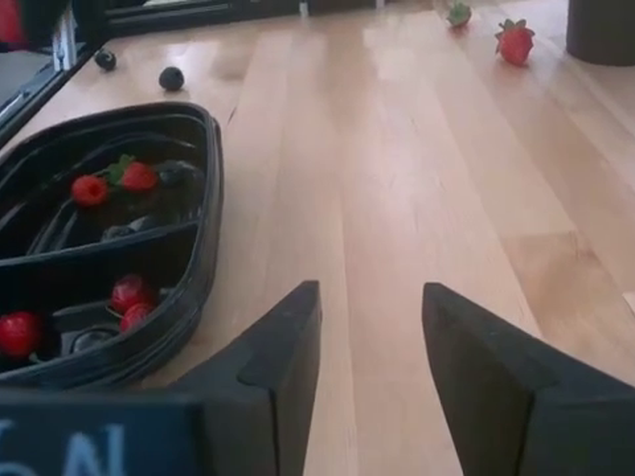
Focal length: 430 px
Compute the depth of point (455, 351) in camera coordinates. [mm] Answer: 83 mm
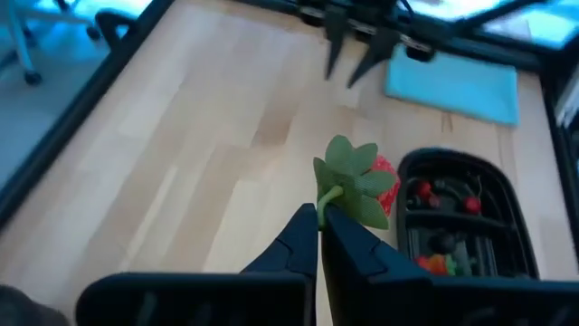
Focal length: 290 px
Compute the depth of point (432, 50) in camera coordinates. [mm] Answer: 357 mm
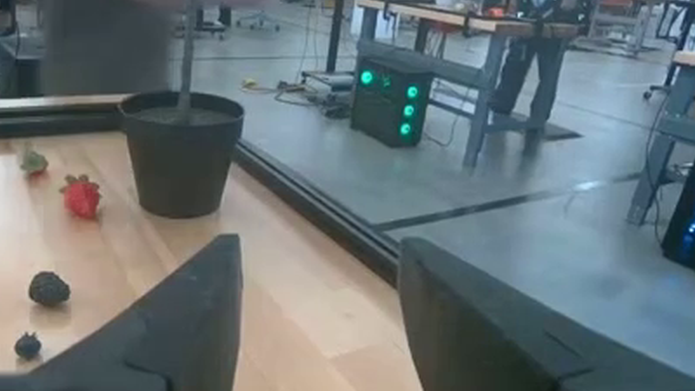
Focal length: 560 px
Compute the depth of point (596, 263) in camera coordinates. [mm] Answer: 2458 mm
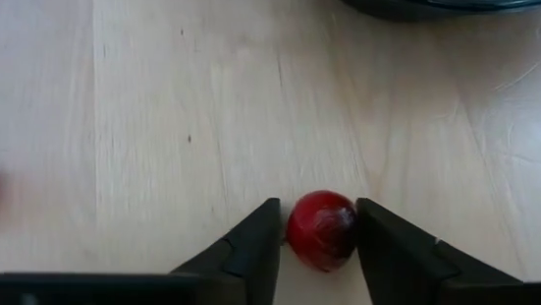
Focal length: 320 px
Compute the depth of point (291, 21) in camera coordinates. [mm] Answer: 142 mm
